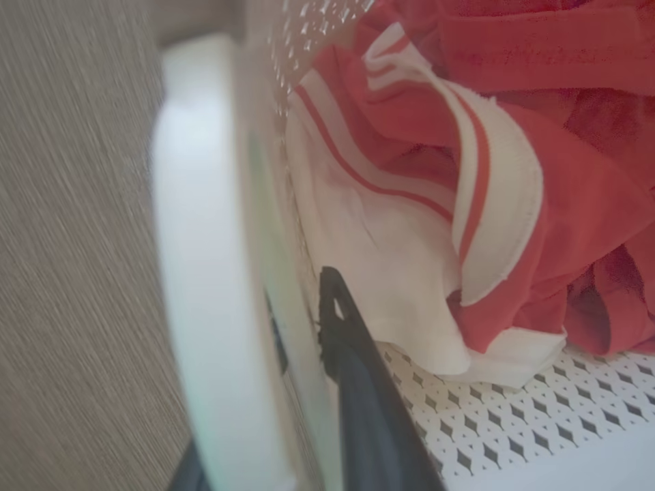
Is point <31, 436> farther from the camera than point <138, 129>? Answer in JSON.
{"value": true}

Please compare point <169, 399> and point <144, 138> and say which is nearer to the camera. Answer in JSON.
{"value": "point <144, 138>"}

Give me the range from the camera to point <76, 181>. Report lengths in mm. Answer in JSON.
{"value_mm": 182}

